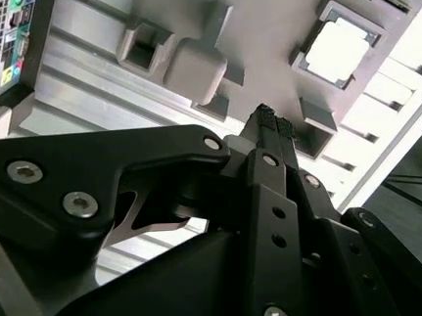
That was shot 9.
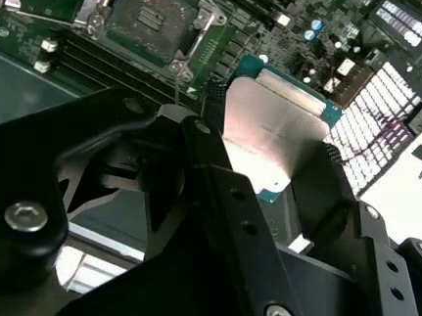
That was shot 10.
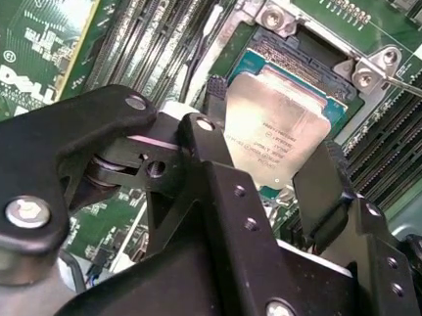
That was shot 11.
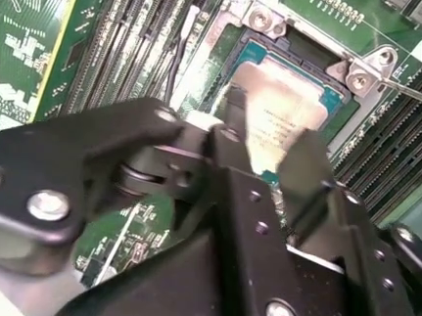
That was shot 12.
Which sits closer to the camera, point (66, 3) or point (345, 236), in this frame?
Point (345, 236).
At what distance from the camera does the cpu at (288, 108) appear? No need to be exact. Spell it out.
Six inches.
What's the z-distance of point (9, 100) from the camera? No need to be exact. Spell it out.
Seven inches.
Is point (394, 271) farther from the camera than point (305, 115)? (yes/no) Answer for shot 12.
No.
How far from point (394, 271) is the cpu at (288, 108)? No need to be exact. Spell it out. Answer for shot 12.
Three inches.
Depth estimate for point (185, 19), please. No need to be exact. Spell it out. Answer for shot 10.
Twelve inches.
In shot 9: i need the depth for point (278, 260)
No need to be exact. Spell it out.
Three inches.
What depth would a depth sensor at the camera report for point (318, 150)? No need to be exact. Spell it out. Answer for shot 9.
Fourteen inches.
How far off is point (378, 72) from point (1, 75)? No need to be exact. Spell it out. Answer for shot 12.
Six inches.
